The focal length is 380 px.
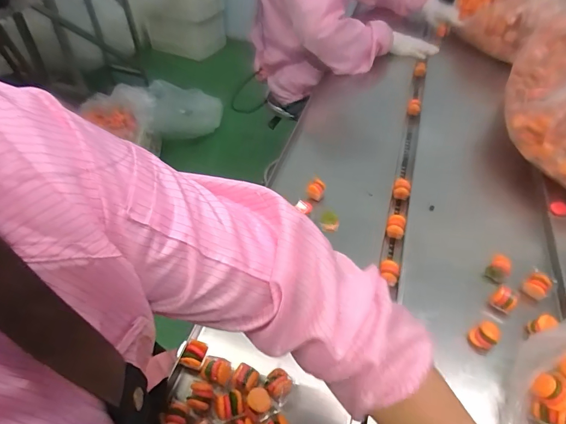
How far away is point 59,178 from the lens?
0.657 feet

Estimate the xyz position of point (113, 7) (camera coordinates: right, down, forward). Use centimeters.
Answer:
(-94.8, -114.3, 214.5)

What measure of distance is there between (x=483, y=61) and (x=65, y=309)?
120.5cm

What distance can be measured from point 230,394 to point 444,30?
44.89 inches

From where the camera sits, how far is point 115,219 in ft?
0.751

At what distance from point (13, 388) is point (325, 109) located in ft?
3.827

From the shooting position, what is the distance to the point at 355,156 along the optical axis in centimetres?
131.1

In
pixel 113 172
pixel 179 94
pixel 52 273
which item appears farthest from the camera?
pixel 179 94

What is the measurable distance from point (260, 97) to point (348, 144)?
14.28 inches

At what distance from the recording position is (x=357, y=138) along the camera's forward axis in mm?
1270

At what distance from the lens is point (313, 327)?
29.8 centimetres

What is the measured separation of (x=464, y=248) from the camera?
1.004 metres

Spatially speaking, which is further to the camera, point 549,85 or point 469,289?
point 469,289

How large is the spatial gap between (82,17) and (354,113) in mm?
1603

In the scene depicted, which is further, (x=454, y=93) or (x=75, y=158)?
(x=454, y=93)

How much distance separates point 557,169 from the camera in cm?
66.1

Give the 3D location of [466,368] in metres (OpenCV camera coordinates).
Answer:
(0.245, 0.209, 0.515)

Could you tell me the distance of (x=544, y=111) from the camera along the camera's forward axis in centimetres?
70.8

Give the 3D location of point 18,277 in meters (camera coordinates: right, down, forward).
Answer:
(-0.133, 0.033, 0.189)

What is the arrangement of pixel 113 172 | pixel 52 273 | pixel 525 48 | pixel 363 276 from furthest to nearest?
pixel 525 48
pixel 363 276
pixel 113 172
pixel 52 273

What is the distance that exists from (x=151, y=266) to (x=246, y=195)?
10.0 cm

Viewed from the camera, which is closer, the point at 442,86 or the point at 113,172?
the point at 113,172

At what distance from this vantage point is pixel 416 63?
1076mm
